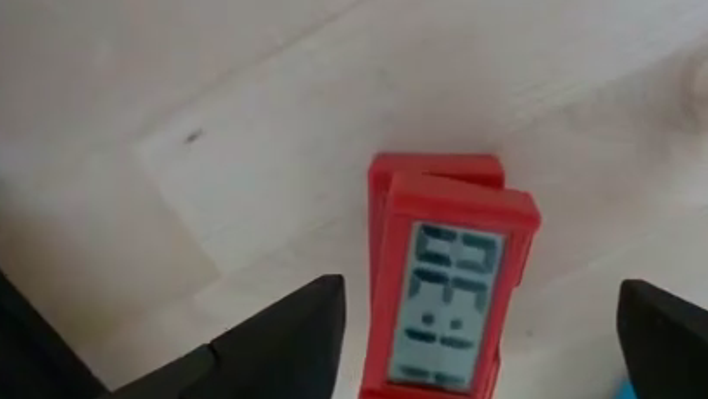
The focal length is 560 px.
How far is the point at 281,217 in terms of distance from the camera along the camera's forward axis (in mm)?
164

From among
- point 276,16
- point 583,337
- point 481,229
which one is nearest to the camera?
point 481,229

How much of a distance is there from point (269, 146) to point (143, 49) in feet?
0.130

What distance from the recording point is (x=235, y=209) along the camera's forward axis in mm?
164

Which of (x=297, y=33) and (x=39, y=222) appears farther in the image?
(x=39, y=222)

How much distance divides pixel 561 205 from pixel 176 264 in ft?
0.372

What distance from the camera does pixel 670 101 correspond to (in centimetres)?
13.9

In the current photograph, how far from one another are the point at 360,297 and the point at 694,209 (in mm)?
101

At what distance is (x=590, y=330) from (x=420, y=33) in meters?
0.103

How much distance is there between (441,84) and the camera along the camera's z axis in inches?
5.71

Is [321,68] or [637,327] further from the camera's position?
[321,68]

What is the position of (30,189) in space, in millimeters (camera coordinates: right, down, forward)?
(-90, -3, 169)

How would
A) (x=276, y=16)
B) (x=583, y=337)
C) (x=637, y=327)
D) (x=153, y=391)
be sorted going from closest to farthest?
(x=153, y=391) → (x=637, y=327) → (x=276, y=16) → (x=583, y=337)

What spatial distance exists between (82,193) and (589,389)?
0.164m

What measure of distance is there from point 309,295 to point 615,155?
97 millimetres

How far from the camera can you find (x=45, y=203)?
0.559 feet

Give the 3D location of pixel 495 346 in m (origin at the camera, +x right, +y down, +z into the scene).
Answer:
(0.035, 0.036, 0.134)

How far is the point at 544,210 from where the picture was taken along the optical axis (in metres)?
0.154

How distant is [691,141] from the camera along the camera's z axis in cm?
14.2

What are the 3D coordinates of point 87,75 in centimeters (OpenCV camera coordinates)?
(-6.8, -3.2, 15.5)

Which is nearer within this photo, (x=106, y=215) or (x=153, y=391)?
(x=153, y=391)

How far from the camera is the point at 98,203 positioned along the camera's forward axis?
169mm

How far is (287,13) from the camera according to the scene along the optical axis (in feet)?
0.472
